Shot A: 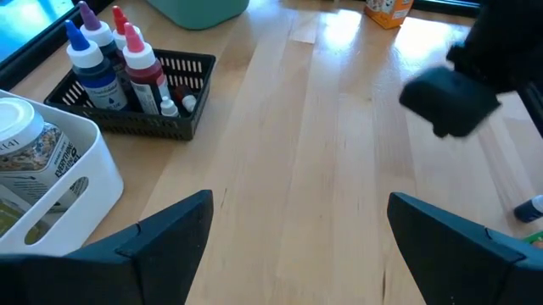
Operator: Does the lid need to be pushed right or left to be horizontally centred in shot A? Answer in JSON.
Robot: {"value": "right"}
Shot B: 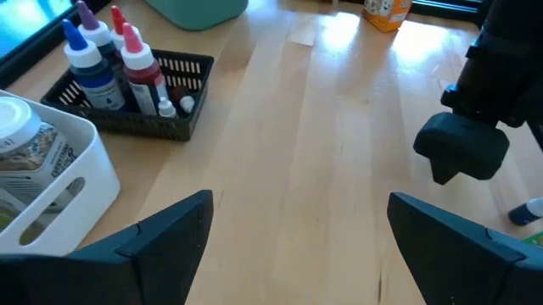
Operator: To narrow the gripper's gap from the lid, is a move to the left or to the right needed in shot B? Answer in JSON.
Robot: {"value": "left"}
